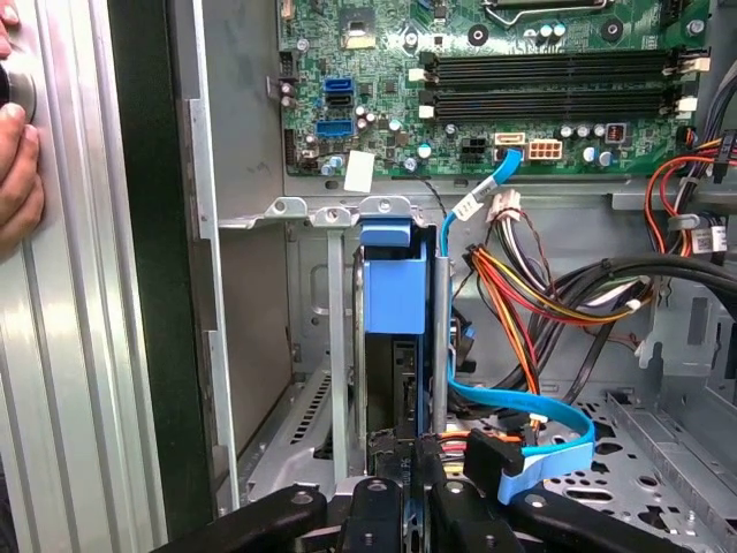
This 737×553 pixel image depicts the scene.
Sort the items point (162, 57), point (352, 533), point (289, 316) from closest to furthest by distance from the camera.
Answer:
point (352, 533)
point (162, 57)
point (289, 316)

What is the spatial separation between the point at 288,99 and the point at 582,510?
0.874 ft

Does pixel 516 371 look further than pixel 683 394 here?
No

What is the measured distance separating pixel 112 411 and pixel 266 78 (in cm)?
29.4

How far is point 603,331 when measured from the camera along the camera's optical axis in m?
0.296

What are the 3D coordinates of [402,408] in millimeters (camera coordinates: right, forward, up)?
(13, 174, -48)

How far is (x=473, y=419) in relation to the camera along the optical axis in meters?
0.264

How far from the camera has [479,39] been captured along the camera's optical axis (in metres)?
0.269

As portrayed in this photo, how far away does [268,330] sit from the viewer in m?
0.281

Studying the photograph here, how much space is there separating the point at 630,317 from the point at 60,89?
0.431 metres

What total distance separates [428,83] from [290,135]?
0.092 meters

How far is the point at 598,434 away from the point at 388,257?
0.200 meters

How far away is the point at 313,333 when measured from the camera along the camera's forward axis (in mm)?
332

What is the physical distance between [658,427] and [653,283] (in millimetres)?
97

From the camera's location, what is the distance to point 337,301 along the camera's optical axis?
16.7 centimetres

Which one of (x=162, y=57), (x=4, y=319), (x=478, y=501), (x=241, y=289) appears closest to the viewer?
(x=478, y=501)

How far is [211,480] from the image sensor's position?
0.168 meters

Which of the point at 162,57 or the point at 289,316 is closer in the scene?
the point at 162,57

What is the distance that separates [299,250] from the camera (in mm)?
322

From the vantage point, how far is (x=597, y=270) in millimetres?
248

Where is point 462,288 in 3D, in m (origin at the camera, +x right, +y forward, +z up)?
(0.064, 0.312, -0.004)

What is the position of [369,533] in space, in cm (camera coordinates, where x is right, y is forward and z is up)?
(0.0, 8.5, -4.7)

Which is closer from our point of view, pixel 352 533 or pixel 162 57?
pixel 352 533
